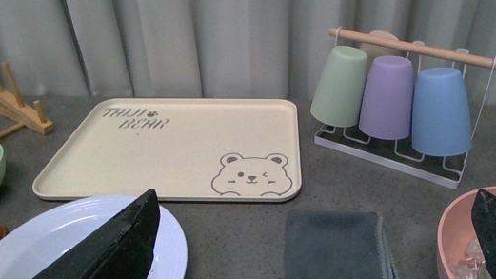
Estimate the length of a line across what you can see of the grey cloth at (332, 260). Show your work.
Physical size ≈ 12.4 cm
Edge pixels: (284, 259), (394, 262)
Size in the image = √((394 - 284)² + (262 - 259)²) = 110 px
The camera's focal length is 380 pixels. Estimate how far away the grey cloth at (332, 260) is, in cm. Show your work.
Distance from the camera = focal length × physical size / size in the image = 380 × 12.4 / 110 = 42.8 cm
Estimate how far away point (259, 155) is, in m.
0.615
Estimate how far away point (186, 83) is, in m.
0.764
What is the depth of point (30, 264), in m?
0.405
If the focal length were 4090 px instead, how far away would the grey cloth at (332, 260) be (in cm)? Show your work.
Distance from the camera = focal length × physical size / size in the image = 4090 × 12.4 / 110 = 461.1 cm
